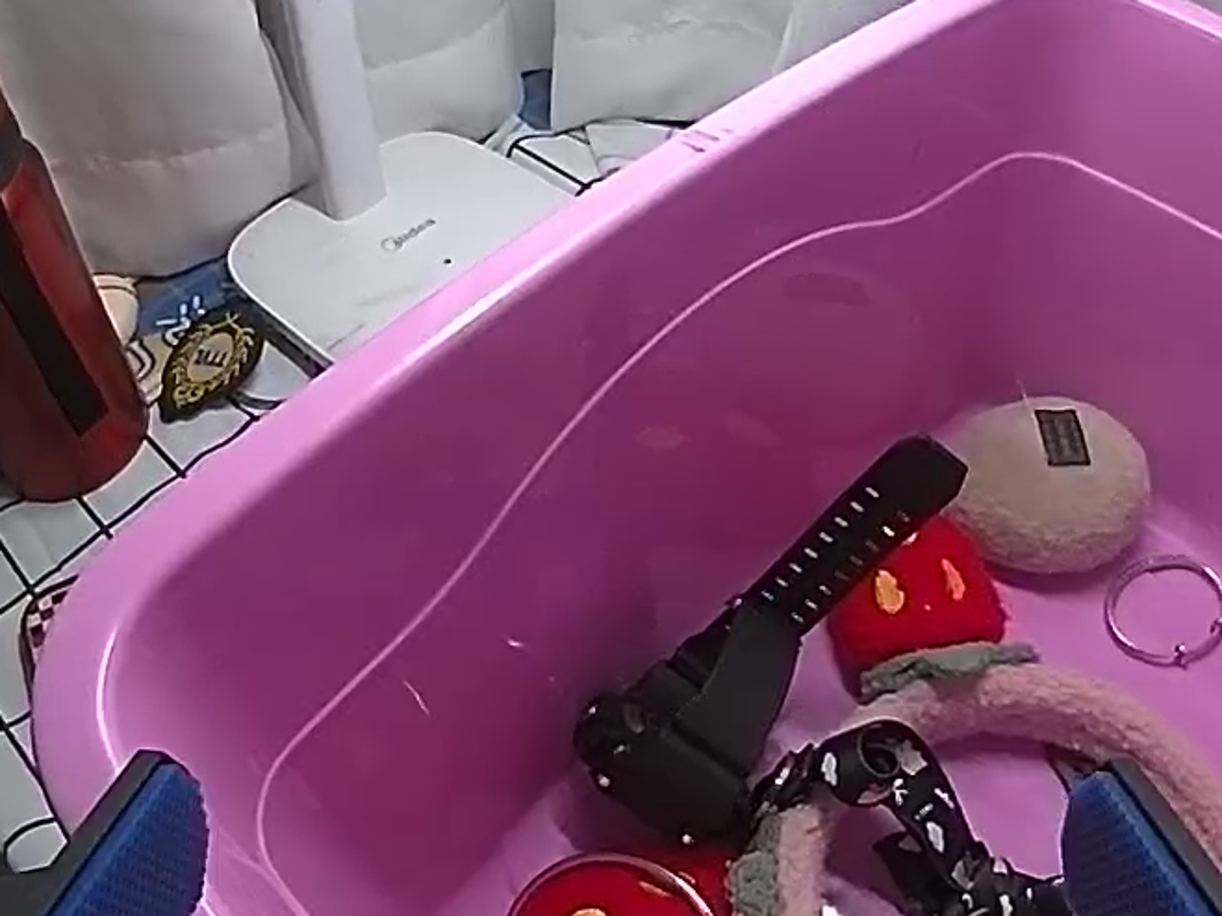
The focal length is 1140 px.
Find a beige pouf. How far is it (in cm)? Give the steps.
Position in the image: (1052, 492)
Opposite edges: (1039, 397), (1062, 576)
Size in pixels = √((1062 - 1039)² + (576 - 397)²) = 180 px
Actual size ≈ 6.3 cm
Depth = focal length × actual size / size in pixels = 1140 × 6.3 / 180 = 39.9 cm
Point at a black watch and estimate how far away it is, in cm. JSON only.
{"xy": [764, 642], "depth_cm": 30.5}
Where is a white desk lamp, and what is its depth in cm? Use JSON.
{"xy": [381, 251], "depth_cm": 48.0}
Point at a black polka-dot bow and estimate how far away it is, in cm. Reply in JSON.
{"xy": [931, 826], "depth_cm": 30.0}
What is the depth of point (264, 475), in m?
0.186
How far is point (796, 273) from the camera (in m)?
0.293
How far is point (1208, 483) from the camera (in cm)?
38.0
